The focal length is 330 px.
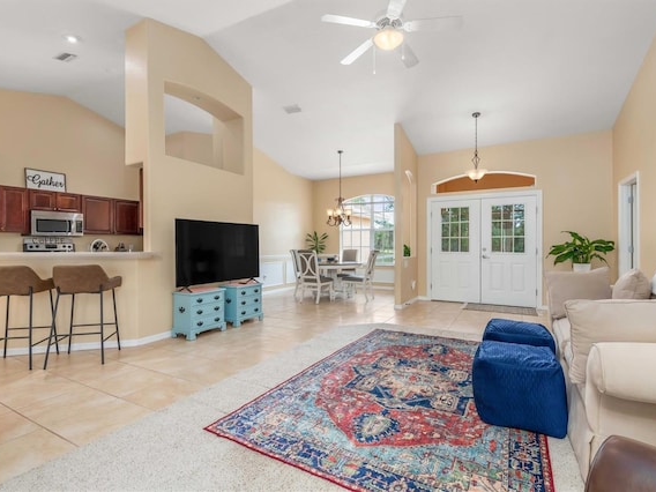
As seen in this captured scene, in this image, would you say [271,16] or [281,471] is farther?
[271,16]

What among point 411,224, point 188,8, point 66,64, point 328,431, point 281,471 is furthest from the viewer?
point 411,224

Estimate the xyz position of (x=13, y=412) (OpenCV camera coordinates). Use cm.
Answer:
(-214, 114, 231)

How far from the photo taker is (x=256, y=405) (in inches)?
91.3

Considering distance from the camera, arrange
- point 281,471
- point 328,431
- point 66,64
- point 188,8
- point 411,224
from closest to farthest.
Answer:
1. point 281,471
2. point 328,431
3. point 188,8
4. point 66,64
5. point 411,224

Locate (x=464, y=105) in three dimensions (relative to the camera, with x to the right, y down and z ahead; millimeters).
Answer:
(2158, -2209, 5091)

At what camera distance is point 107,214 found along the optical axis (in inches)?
259

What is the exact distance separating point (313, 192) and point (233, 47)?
5244 mm

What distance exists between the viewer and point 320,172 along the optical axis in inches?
345

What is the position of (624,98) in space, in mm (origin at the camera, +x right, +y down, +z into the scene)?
(4275, -2125, 4592)

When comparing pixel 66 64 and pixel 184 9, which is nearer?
pixel 184 9

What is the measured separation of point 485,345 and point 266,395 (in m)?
1.64

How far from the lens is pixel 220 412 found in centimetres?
224

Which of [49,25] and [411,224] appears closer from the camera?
[49,25]

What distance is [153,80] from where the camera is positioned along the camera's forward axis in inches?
156

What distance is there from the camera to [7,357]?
3.43m

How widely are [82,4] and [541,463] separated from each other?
5626mm

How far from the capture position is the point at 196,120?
20.8 feet

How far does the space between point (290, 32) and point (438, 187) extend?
4334 mm

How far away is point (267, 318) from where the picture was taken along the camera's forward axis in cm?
520

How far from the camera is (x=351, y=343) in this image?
12.4 feet

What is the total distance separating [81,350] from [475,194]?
21.7 ft

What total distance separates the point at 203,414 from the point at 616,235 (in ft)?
20.9
